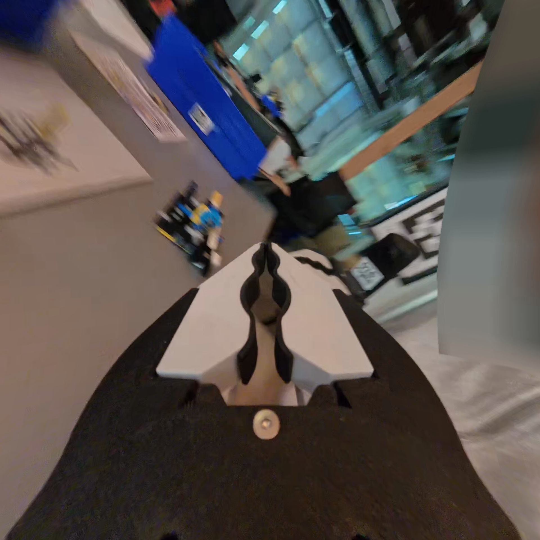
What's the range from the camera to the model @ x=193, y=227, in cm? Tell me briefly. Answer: The model @ x=193, y=227 is at a depth of 23.3 centimetres.
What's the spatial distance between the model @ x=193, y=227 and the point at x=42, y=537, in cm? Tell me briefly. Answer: The point at x=42, y=537 lies at a distance from the model @ x=193, y=227 of about 21.8 centimetres.
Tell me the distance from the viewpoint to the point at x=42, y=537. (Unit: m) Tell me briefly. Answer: The camera is separated from the point at x=42, y=537 by 0.038 metres.
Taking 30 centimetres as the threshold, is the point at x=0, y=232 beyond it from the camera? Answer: no
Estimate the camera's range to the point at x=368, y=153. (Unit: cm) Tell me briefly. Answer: Seen from the camera, the point at x=368, y=153 lies at a depth of 255.2 centimetres.
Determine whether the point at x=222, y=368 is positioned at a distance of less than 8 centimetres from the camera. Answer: yes
